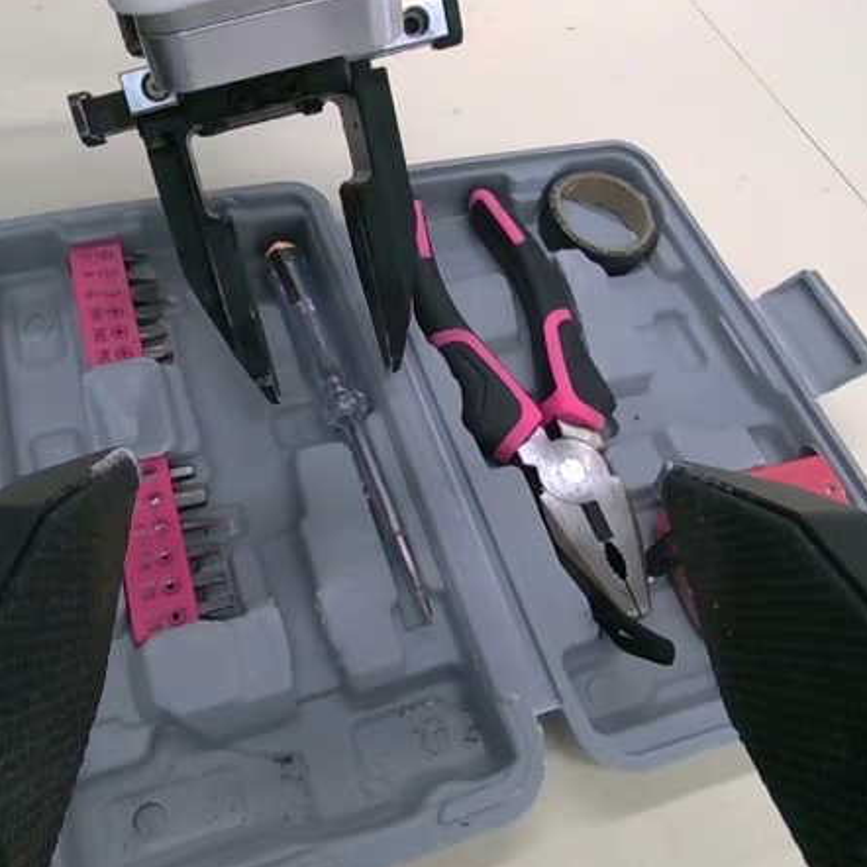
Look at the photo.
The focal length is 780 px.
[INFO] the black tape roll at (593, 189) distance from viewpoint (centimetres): 28
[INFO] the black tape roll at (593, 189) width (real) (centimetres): 4
